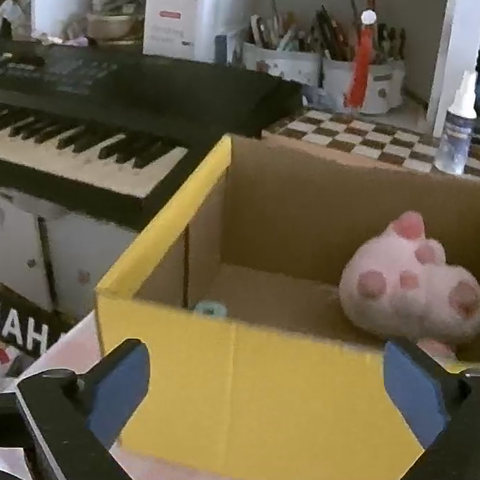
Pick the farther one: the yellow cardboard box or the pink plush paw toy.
the pink plush paw toy
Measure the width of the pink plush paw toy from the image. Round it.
10 centimeters
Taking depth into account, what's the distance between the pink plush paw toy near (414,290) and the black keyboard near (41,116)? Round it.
58 centimeters
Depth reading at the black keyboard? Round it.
69 centimeters
